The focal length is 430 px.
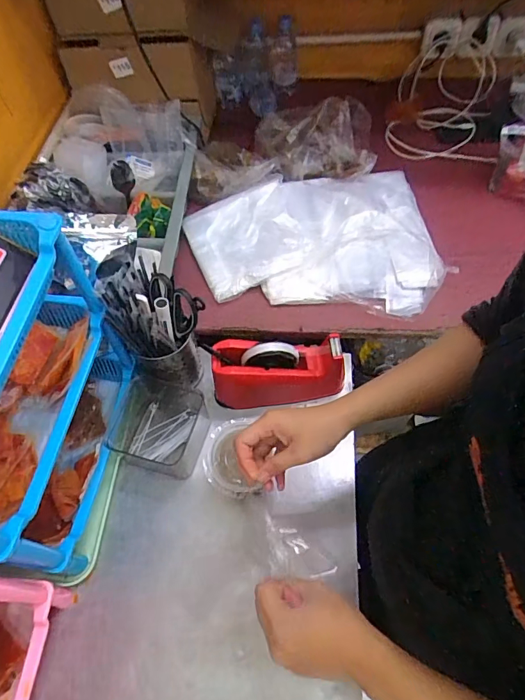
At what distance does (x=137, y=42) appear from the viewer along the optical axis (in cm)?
83.5

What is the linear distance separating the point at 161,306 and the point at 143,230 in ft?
0.931

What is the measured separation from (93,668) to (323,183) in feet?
2.888

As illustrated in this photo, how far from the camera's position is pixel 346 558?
22.32 inches

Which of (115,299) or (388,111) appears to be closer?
(115,299)

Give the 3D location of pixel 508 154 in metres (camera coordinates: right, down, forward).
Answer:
(0.494, -0.393, 0.869)

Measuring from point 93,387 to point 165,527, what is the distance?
0.255 metres

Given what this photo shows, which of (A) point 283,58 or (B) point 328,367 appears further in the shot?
(A) point 283,58

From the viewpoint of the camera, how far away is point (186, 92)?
1.083m

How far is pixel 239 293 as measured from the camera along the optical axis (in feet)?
2.513

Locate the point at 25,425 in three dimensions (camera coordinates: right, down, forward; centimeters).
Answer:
(-28.6, 9.1, 52.3)

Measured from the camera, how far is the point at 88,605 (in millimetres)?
560

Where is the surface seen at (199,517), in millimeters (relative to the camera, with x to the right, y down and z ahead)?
(-90, 240, 621)

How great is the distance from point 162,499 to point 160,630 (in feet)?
0.527

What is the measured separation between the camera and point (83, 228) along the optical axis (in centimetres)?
55.3

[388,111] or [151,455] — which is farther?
[388,111]

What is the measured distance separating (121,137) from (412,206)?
0.596m

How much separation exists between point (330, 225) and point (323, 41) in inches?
28.23

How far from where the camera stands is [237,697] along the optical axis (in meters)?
0.501

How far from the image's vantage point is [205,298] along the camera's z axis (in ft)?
2.475

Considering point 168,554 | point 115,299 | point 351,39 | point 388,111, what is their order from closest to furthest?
1. point 115,299
2. point 168,554
3. point 388,111
4. point 351,39

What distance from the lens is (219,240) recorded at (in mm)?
826

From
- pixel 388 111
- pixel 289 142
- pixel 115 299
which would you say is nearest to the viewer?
pixel 115 299
